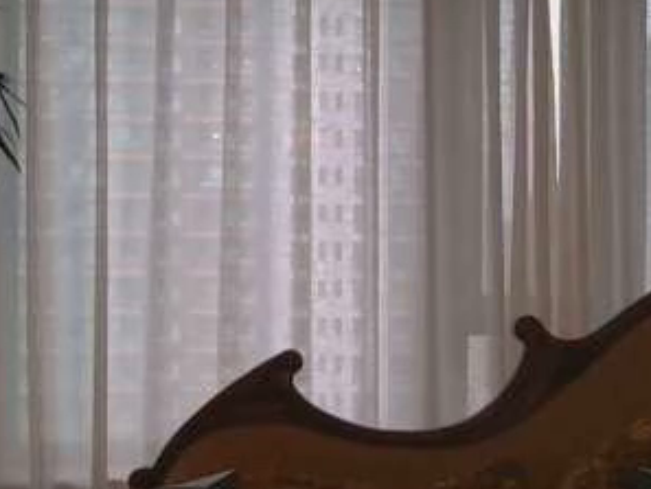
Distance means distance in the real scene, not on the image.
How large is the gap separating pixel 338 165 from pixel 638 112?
38.05 inches

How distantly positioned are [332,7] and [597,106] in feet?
2.86

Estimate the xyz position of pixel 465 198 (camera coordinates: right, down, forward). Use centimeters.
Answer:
(42.7, -13.9, 261.1)

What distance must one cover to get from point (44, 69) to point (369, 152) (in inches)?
37.88

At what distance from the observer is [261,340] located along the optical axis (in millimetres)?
2543

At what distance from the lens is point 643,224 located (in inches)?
104.44

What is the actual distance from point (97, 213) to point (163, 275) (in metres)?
0.26

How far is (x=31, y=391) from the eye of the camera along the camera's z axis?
2.52 m

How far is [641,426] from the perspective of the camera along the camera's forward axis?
178.2 centimetres

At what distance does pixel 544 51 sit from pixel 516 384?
1.17 metres

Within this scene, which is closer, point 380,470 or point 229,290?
point 380,470

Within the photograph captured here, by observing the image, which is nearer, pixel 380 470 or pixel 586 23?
pixel 380 470

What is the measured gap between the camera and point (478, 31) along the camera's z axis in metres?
2.64

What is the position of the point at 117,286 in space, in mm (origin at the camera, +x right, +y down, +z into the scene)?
(-597, 122, 2545)

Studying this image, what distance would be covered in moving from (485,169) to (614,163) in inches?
16.60

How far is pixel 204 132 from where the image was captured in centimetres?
258.0

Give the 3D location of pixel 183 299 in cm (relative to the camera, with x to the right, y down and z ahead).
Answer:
(-41.1, 16.1, 255.1)

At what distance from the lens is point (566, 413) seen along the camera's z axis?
1937 millimetres

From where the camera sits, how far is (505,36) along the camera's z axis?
2.66 metres

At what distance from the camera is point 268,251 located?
2.57m

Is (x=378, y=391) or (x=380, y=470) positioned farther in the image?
(x=378, y=391)
